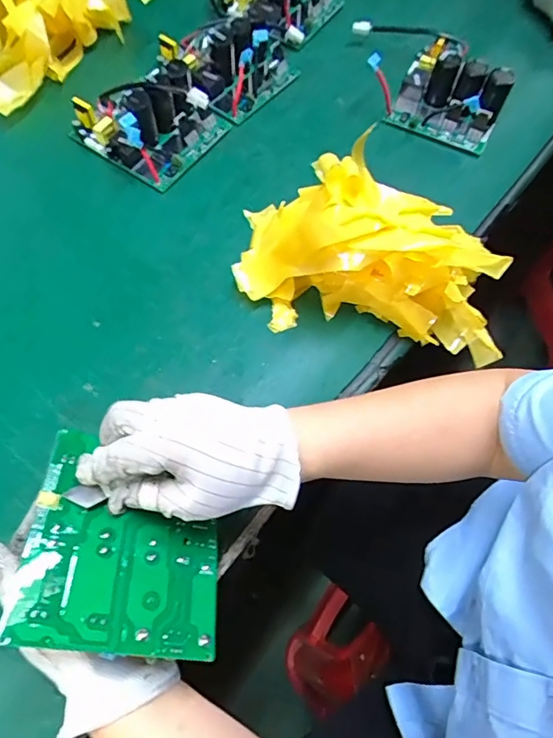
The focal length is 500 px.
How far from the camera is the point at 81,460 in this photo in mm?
333

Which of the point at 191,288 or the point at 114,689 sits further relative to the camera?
the point at 191,288

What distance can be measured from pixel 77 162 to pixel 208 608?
0.490m

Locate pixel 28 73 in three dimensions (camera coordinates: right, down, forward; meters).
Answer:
(-0.285, -0.339, 0.574)

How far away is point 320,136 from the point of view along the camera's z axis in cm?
59.0

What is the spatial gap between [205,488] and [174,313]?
0.218 m

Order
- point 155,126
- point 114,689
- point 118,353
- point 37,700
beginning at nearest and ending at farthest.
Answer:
point 114,689 → point 37,700 → point 118,353 → point 155,126

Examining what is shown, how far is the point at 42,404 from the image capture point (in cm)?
43.2

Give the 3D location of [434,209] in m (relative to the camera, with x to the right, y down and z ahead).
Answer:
(0.136, -0.137, 0.427)

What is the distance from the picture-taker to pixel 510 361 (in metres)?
1.236

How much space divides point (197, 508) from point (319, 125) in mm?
480

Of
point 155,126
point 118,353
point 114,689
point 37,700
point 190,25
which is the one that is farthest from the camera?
point 190,25

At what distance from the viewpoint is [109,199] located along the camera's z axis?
1.778 feet

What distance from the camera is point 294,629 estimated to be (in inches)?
39.11

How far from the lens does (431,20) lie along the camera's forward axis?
2.510 ft

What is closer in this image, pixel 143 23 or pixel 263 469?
pixel 263 469

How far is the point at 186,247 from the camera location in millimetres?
511

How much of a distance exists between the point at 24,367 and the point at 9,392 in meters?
0.026

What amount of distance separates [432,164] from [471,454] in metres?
0.379

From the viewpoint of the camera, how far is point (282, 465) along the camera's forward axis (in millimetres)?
325

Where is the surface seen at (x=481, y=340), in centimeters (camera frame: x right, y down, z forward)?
(18.6, -2.6, 45.0)

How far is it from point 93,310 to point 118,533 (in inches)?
9.24

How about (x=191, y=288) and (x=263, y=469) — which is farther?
(x=191, y=288)
